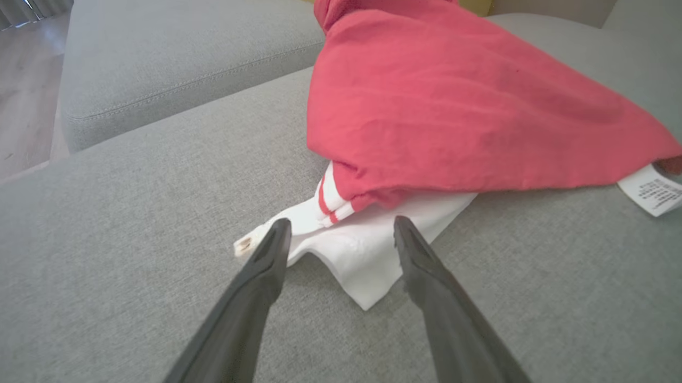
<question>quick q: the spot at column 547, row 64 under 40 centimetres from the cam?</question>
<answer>yes</answer>
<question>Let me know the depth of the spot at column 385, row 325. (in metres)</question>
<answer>About 0.122 metres from the camera.</answer>
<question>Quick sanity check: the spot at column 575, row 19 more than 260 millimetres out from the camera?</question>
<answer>yes</answer>
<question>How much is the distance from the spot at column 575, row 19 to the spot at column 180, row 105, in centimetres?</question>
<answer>Approximately 78.4 centimetres.</answer>
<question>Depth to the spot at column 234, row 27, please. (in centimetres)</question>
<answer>Approximately 46.2 centimetres.</answer>
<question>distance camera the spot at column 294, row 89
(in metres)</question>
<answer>About 0.274 metres from the camera.</answer>
